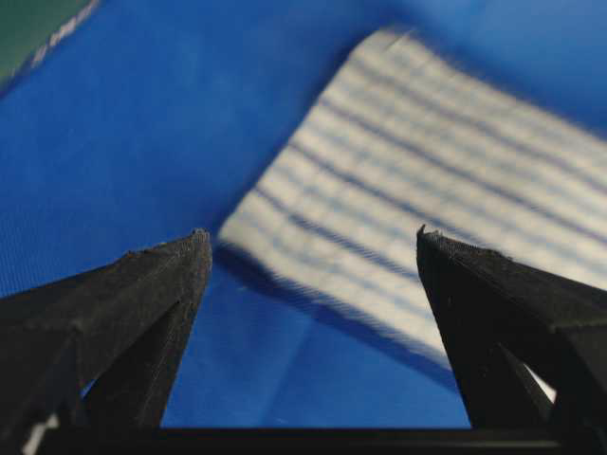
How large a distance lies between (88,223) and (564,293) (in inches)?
7.35

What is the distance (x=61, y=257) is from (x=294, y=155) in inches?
4.05

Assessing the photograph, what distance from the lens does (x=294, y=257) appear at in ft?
0.78

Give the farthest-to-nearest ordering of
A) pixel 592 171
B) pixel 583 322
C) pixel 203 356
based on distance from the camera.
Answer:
pixel 592 171, pixel 203 356, pixel 583 322

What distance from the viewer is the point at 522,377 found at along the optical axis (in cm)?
11.1

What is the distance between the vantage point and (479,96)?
28.3cm

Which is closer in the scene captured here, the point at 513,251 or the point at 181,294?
the point at 181,294

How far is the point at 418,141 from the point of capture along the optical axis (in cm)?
26.8

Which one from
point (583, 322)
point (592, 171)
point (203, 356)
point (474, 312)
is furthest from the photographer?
point (592, 171)

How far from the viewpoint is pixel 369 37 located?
29.2 cm

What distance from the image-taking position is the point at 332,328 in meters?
0.23

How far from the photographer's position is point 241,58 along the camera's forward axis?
0.924ft

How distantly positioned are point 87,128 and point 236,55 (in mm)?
77

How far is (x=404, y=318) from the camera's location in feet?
0.76

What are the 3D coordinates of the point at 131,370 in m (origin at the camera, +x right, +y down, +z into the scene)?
(-0.032, 0.029, 0.120)

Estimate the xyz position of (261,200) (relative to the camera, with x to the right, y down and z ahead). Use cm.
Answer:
(-1.3, -1.0, 24.8)

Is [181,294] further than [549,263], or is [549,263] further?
[549,263]

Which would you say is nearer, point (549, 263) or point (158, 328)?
point (158, 328)

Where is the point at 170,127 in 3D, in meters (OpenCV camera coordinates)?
(-0.053, -0.042, 0.260)

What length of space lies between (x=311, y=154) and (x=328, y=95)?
0.03 m

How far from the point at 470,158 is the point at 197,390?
152 mm

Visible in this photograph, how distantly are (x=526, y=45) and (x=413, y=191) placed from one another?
11.0 centimetres

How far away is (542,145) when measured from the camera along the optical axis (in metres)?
0.27
